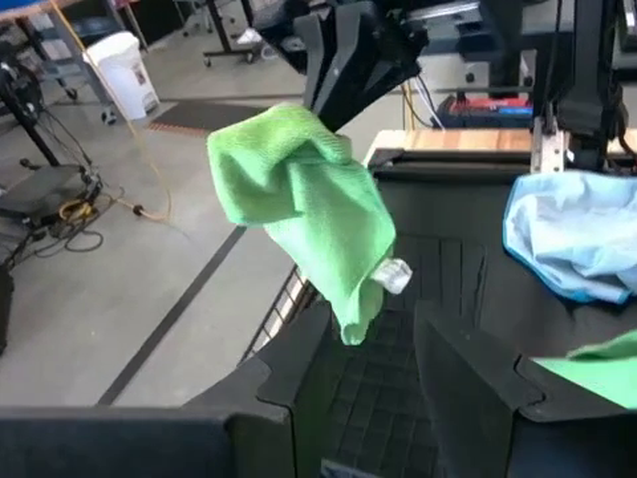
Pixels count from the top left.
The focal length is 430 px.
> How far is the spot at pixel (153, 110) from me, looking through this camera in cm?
401
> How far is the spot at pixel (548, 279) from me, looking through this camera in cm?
56
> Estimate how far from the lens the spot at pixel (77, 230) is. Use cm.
274
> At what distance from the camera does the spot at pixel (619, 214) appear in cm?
60
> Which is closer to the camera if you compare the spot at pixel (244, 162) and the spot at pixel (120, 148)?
spot at pixel (244, 162)
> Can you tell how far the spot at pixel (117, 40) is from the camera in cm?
366
